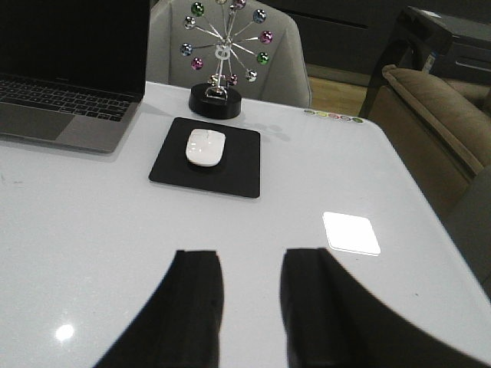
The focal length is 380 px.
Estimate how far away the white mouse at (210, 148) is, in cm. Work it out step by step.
Physical span ≈ 5.7 cm
Edges: (187, 144), (223, 151)
Apparent span = √((223 − 187)² + (151 − 144)²) = 37 px
Depth = focal length × physical span / apparent span = 380 × 5.7 / 37 = 58.5 cm
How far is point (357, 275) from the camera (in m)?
0.47
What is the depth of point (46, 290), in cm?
37.4
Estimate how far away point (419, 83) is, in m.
1.46
